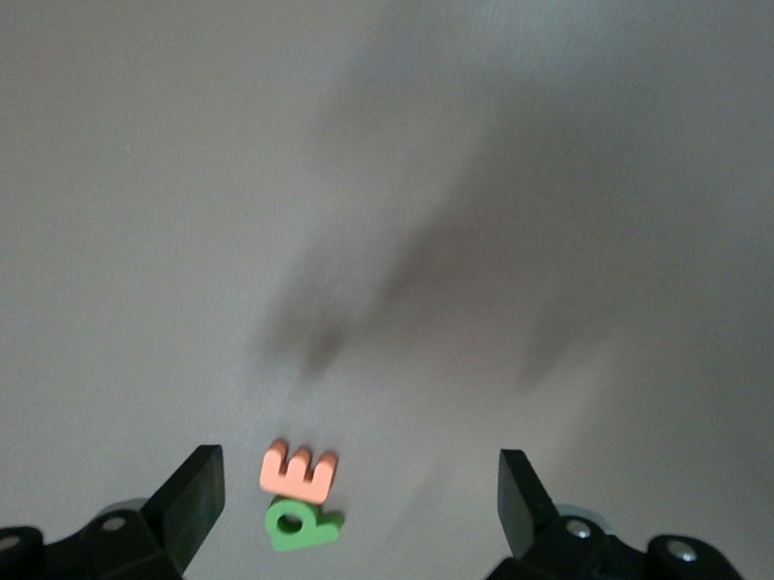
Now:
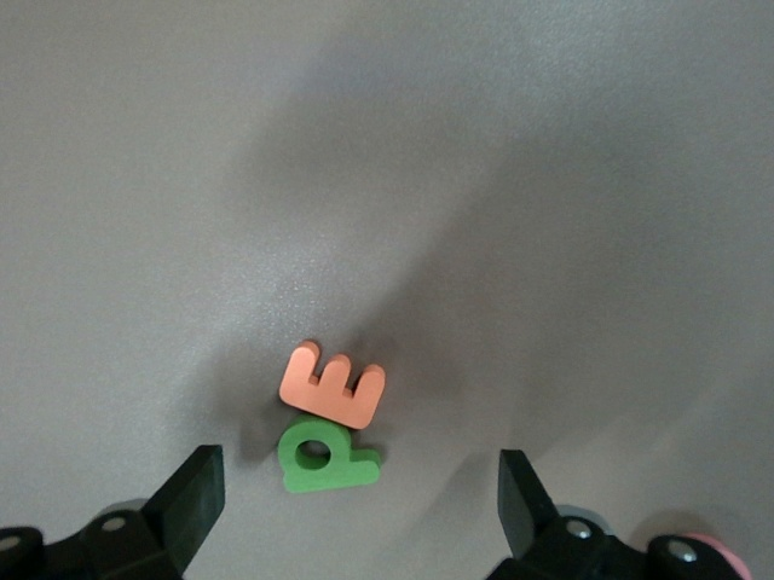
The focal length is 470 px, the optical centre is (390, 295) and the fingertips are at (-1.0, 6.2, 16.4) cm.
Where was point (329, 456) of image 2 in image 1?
[302, 524]
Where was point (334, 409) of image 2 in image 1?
[299, 490]
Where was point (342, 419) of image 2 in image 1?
[306, 497]
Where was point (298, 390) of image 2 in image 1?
[272, 481]
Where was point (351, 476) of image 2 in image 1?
[319, 536]
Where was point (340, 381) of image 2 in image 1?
[301, 471]
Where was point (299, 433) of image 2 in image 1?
[277, 510]
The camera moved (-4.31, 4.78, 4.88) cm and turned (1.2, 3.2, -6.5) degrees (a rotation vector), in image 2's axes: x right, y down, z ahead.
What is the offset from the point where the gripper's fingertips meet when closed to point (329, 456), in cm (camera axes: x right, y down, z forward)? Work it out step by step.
In image 1: (302, 524)
Lens distortion: small
With the camera's turn undone = (302, 524) rotated by (-1.2, -3.2, 6.5) degrees = (247, 526)
Disparity in x = 247 - 329 = -82 px
Pixels from centre = 247 - 390 = -143 px
Depth = (focal length * move right - pixels from centre * move ahead) / disparity = (470 * (-4.31) - (-143) * 4.88) / (-82) = (-2025.7 - (-697.84)) / (-82) = -1327.86 / (-82) = 16.2 cm
Right of the camera = (x - centre x) * depth / focal length = (329 - 390) * 16.2 / 470 = -2.1 cm
Down from the camera = (y - centre y) * depth / focal length = (456 - 295) * 16.2 / 470 = 5.5 cm
Offset = (right, down, depth) - fingertips = (-2.1, 5.5, 16.2) - (-1.0, 6.2, 16.4) = (-1.1, -0.7, -0.2) cm
Between the fingers? yes
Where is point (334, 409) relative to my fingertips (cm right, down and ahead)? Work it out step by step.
In image 1: (299, 490)
Lens distortion: small
With the camera's turn undone = (299, 490) rotated by (-1.2, -3.2, 6.5) degrees = (248, 491)
Disparity in x = 248 - 334 = -86 px
Pixels from centre = 248 - 390 = -142 px
Depth = (focal length * move right - pixels from centre * move ahead) / disparity = (470 * (-4.31) - (-142) * 4.88) / (-86) = (-2025.7 - (-692.96)) / (-86) = -1332.74 / (-86) = 15.5 cm
Right of the camera = (x - centre x) * depth / focal length = (334 - 390) * 15.5 / 470 = -1.8 cm
Down from the camera = (y - centre y) * depth / focal length = (409 - 295) * 15.5 / 470 = 3.8 cm
Offset = (right, down, depth) - fingertips = (-1.8, 3.8, 15.5) - (-1.0, 6.2, 16.4) = (-0.8, -2.4, -0.9) cm
Between the fingers? no
